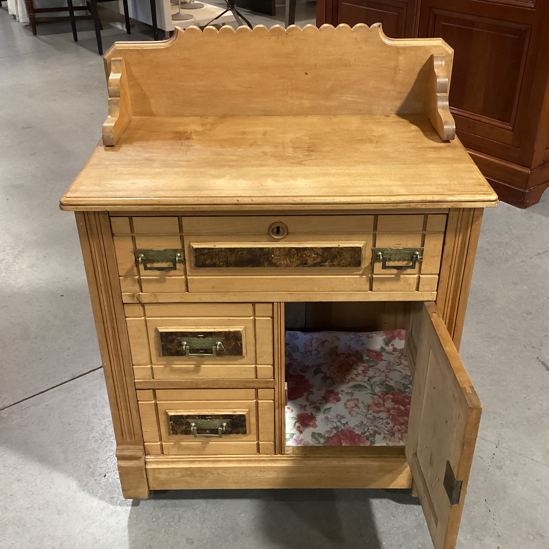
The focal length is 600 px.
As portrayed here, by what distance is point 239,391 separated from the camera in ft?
4.66

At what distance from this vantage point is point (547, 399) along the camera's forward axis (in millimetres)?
1876

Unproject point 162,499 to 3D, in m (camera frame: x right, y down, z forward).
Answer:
(-0.30, 0.59, 1.58)

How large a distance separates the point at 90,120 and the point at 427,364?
3415 mm

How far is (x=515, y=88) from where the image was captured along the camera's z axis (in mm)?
2756

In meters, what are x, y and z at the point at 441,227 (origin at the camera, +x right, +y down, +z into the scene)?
(0.33, -0.09, 1.21)

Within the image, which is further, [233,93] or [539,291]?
[539,291]

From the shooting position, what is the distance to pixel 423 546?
1453 mm

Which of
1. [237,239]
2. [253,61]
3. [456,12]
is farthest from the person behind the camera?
[456,12]

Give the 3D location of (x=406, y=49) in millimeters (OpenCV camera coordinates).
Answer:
(309, -527, 1413)

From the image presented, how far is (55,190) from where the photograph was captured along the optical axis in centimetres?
317

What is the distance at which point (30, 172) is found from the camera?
133 inches

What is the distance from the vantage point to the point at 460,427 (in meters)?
1.04

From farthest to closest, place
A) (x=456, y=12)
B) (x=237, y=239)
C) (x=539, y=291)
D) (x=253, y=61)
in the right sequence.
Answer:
(x=456, y=12)
(x=539, y=291)
(x=253, y=61)
(x=237, y=239)

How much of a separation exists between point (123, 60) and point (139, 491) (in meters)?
1.06

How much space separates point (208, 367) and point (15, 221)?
1962 millimetres

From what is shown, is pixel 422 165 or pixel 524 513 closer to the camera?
pixel 422 165

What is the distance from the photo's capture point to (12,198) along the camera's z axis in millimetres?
3119

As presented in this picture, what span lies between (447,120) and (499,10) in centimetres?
170

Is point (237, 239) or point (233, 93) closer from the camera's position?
point (237, 239)

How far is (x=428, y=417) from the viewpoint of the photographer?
1267 millimetres

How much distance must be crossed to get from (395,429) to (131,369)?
0.74 m

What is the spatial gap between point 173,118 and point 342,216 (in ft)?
1.82
